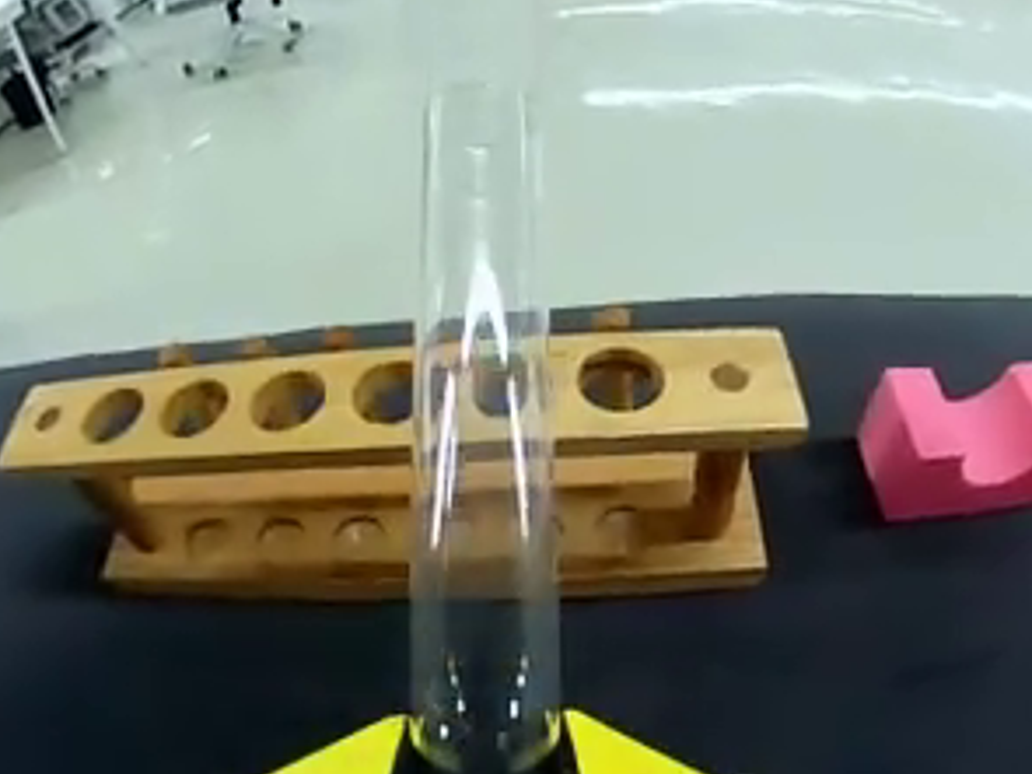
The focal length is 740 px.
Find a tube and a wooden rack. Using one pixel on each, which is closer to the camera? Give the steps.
Tube: at (484, 565), depth ≈ 9.8 cm
Wooden rack: at (295, 453), depth ≈ 18.5 cm
Depths: 9.8 < 18.5
Closer to the camera: tube
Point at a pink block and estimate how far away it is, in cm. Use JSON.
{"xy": [1005, 446], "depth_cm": 22.8}
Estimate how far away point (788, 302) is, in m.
0.32
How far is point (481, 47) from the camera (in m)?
2.57
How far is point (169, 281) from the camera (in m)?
1.81
